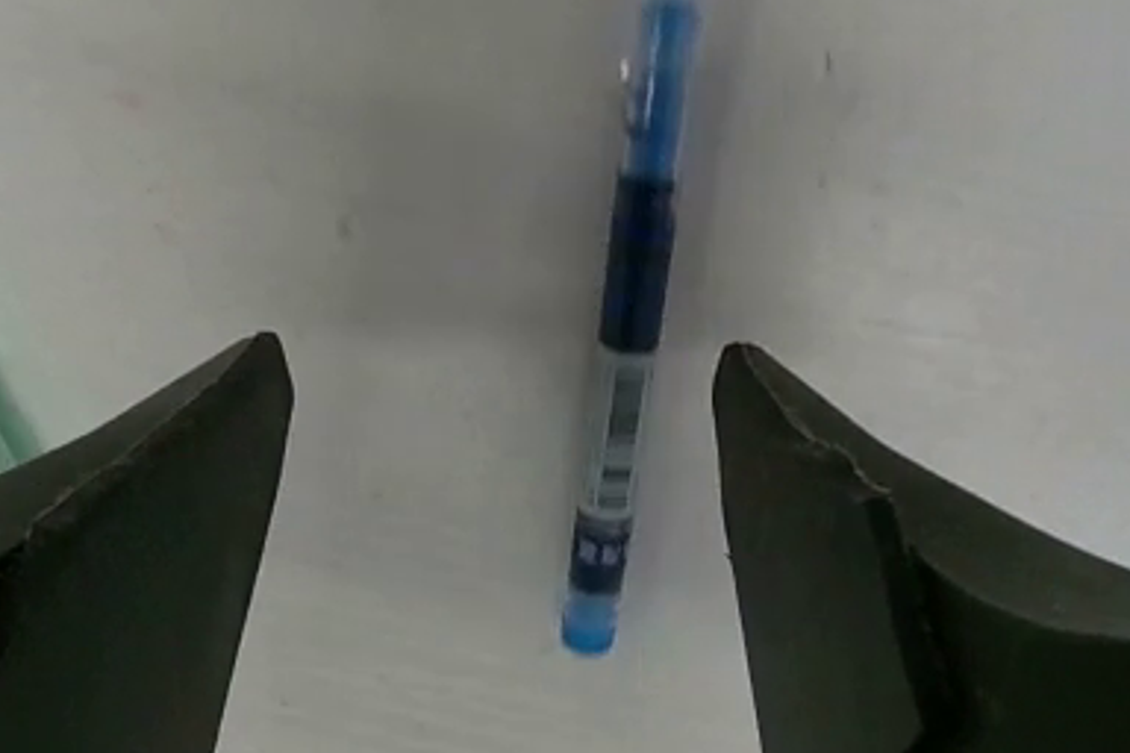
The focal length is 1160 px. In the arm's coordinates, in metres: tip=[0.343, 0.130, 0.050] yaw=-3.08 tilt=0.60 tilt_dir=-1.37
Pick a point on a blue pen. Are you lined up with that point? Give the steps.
Blue pen: pixel (642, 236)
Going straight down, the gripper lands at: (532, 278)
Offset right in the image ≈ 0.018 m
Offset up in the image ≈ 0.010 m
Image right, in the arm's axes = (cos(yaw), sin(yaw)) = (cos(-3.08), sin(-3.08)) = (-0.998, -0.062)
Image up, in the arm's axes = (-sin(yaw), cos(yaw)) = (0.062, -0.998)
Move = offset right × image right + offset up × image up = 0.018 × (-0.998, -0.062) + 0.010 × (0.062, -0.998) = (-0.017, -0.011) m
New position = tip + move = (0.343, 0.130) + (-0.017, -0.011) = (0.326, 0.119) m
Length of the move = √((-0.017)² + (-0.011)²) = 0.02025 m
Lined up (within 0.02 m)? 0.02025 ≥ 0.02, so no
